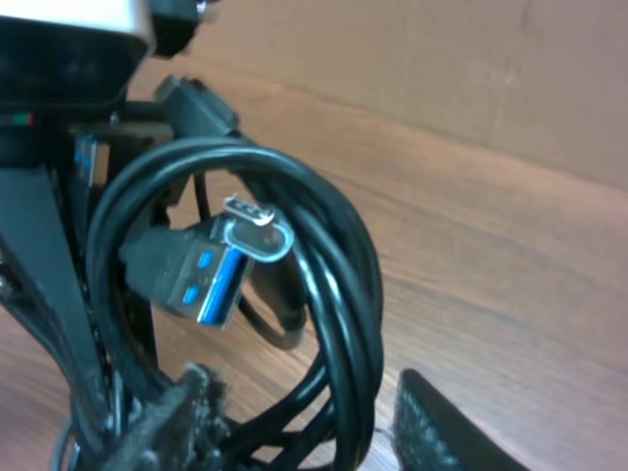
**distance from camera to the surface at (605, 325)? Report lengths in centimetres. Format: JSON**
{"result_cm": 43.2}

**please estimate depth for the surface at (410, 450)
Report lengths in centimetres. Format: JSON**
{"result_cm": 8.4}

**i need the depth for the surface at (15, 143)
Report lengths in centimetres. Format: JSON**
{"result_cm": 12.5}

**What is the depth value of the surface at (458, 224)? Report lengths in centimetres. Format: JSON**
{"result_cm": 53.3}

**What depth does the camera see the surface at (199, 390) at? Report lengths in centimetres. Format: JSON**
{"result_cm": 9.2}

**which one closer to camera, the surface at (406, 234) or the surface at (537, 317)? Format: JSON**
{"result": "surface at (537, 317)"}

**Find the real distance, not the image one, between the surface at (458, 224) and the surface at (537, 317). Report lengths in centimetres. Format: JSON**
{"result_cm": 14.4}

